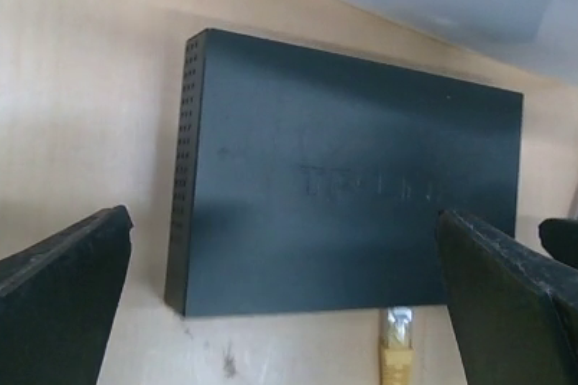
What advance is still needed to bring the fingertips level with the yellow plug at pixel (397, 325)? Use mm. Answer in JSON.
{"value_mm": 18}
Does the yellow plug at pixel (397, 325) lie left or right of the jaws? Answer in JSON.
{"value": "right"}
